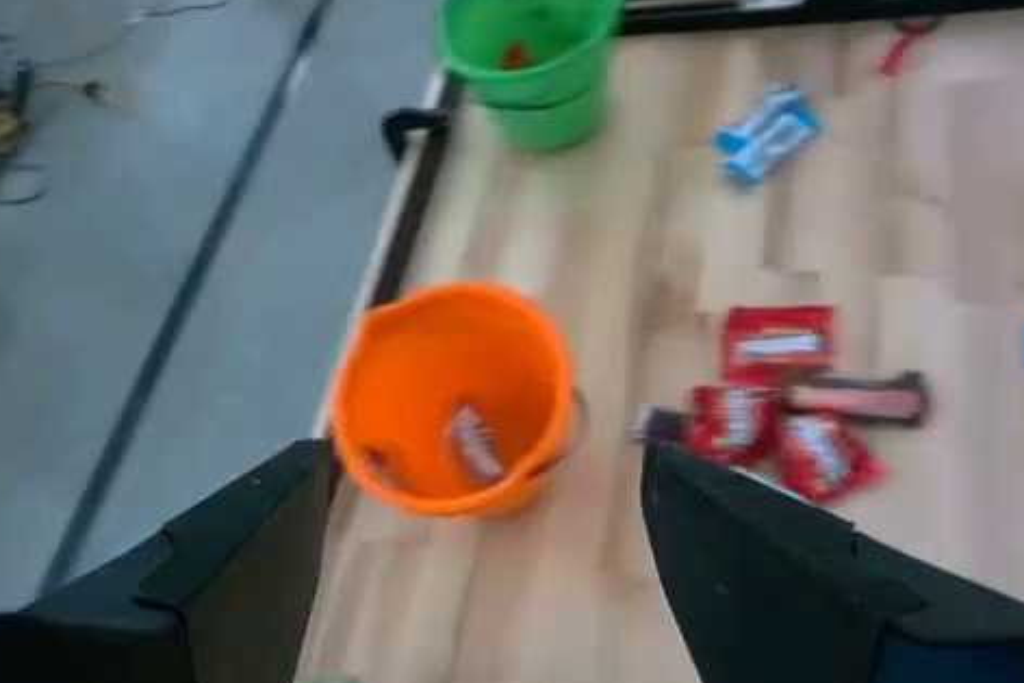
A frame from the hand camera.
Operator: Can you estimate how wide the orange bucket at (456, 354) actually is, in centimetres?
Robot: about 16.7 centimetres
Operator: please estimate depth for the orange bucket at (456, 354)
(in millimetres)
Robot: about 558 millimetres
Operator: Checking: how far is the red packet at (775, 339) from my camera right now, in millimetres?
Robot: about 543 millimetres
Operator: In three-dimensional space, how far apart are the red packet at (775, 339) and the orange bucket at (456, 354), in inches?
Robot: about 9.8 inches
